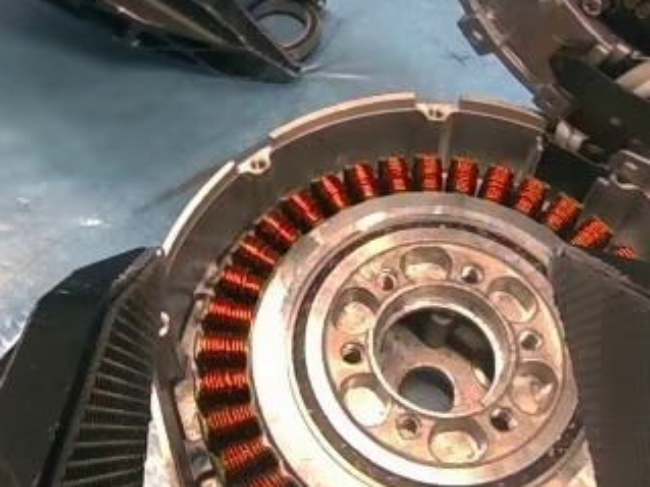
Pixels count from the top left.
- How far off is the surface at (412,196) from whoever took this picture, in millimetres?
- It's 148 mm away.
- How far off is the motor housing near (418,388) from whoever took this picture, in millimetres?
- It's 140 mm away.
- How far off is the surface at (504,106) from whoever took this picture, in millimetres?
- It's 150 mm away.
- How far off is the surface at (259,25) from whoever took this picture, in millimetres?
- It's 188 mm away.
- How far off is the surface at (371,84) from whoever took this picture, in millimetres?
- It's 189 mm away.
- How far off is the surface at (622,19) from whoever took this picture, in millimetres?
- It's 128 mm away.
